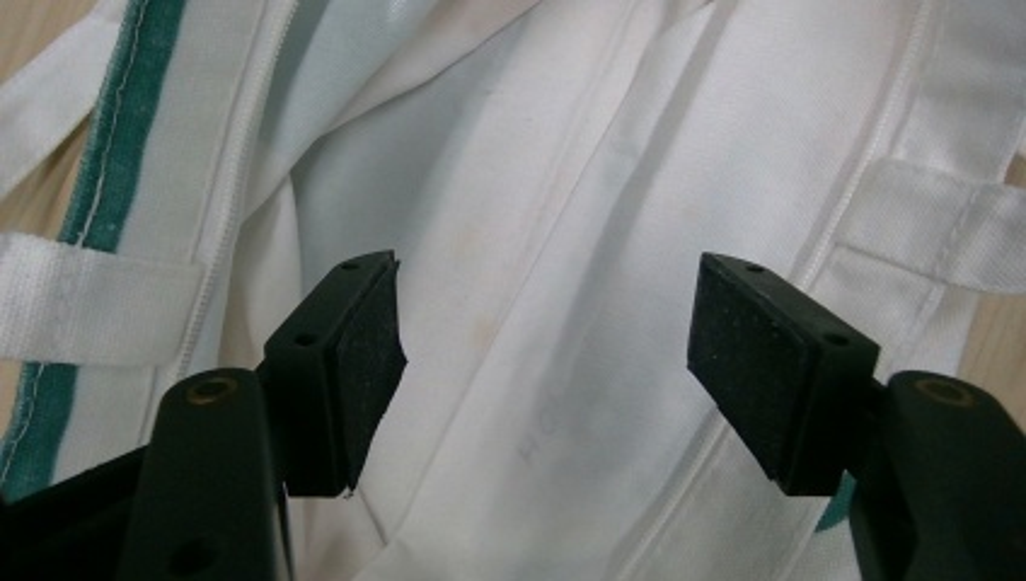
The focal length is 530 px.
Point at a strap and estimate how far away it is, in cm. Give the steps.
Position in the image: (98, 306)
Edge pixels: (89, 362), (101, 253)
Size in pixels = sqrt((101 - 89)^2 + (362 - 253)^2) = 110 px
Physical size: about 2.3 cm
Distance from the camera = focal length * physical size / size in pixels = 530 * 2.3 / 110 = 11.1 cm
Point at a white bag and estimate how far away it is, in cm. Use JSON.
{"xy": [552, 144], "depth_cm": 18.3}
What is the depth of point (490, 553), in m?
0.167
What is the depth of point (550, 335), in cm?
17.5
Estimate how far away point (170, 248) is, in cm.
11.8
